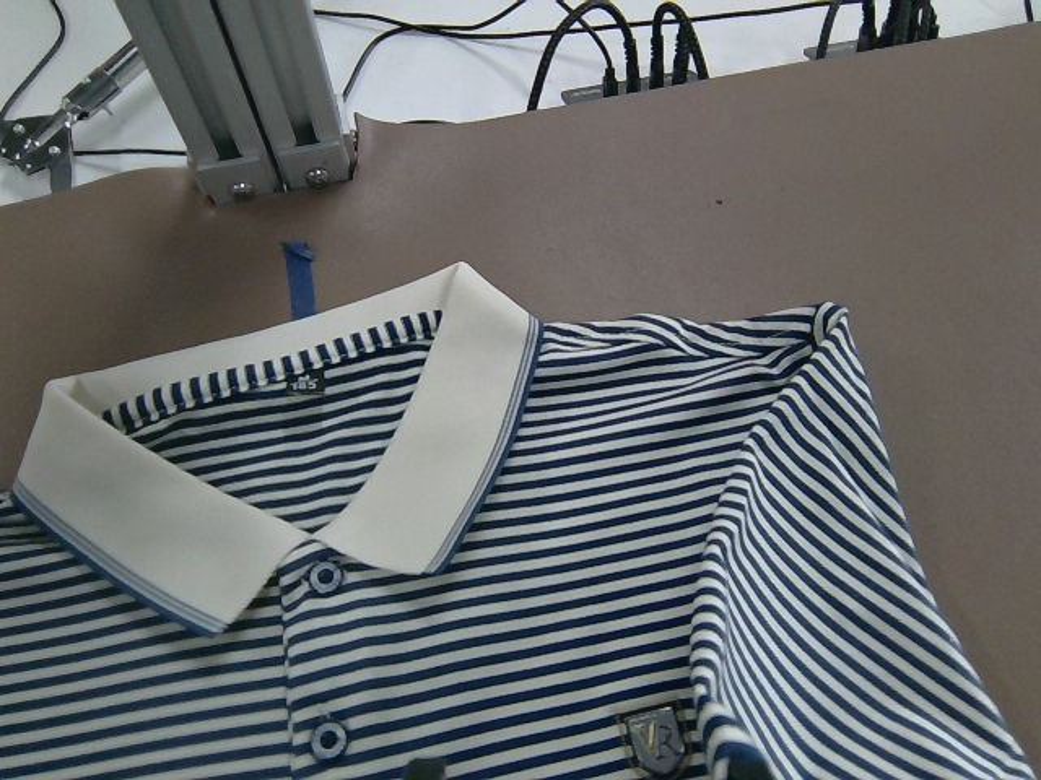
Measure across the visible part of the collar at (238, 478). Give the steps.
Physical size ≈ 16.9 cm
Edge pixels: (52, 532), (524, 396)
Size in the image = √((524 − 52)² + (532 − 396)²) = 491 px
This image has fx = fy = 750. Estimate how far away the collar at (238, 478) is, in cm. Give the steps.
Distance from the camera = focal length × physical size ÷ size in the image = 750 × 16.9 ÷ 491 = 25.8 cm
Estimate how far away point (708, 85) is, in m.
0.38
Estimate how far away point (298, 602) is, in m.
0.24
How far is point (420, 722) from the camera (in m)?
0.23
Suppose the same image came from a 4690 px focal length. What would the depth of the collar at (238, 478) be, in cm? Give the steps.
Distance from the camera = focal length × physical size ÷ size in the image = 4690 × 16.9 ÷ 491 = 161.4 cm
